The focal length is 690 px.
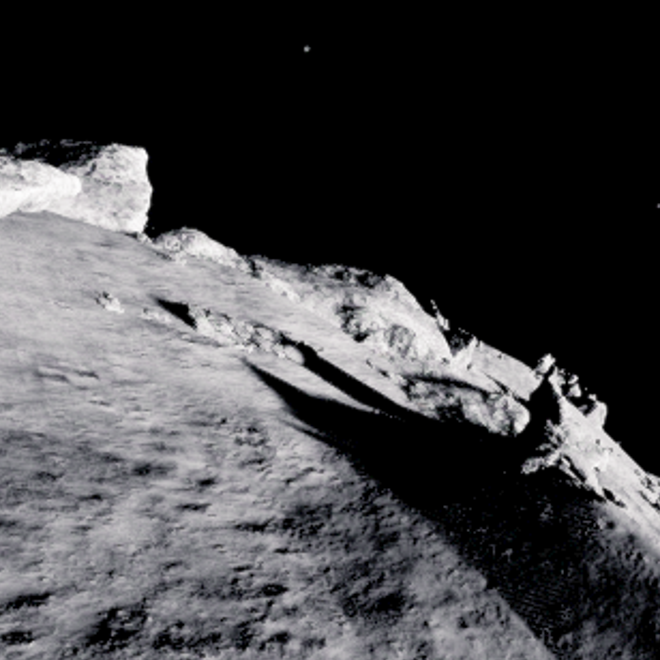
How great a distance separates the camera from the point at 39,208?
3578cm

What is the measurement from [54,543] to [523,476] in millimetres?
14866

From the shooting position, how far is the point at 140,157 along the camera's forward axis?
46.5m

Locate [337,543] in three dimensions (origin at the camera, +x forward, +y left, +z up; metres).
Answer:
(15.62, -0.29, -4.58)

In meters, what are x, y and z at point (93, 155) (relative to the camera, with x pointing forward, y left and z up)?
(44.22, 14.39, 11.03)

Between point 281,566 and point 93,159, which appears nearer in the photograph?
point 281,566

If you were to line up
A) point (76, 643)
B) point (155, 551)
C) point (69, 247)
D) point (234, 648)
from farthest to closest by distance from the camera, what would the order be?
point (69, 247) → point (155, 551) → point (234, 648) → point (76, 643)

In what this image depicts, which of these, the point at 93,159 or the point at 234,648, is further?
the point at 93,159

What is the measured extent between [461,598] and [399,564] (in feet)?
4.93

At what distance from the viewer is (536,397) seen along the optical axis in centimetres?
2939

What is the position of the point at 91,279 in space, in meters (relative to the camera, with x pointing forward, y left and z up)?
(28.10, 9.03, 2.09)

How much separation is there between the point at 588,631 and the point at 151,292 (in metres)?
22.0

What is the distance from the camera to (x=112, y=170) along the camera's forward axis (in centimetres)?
4324

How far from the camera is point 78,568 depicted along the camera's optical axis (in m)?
10.9

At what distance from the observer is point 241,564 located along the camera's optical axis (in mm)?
13075

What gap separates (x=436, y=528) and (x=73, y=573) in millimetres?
9674

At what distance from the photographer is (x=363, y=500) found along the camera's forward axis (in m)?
18.7

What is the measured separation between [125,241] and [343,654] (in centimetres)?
3001

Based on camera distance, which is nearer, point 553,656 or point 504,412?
point 553,656

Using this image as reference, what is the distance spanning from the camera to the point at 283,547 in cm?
1459

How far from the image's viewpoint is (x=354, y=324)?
41.9 metres

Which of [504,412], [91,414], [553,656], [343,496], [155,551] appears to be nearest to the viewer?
[155,551]

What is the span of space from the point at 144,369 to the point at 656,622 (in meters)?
15.5
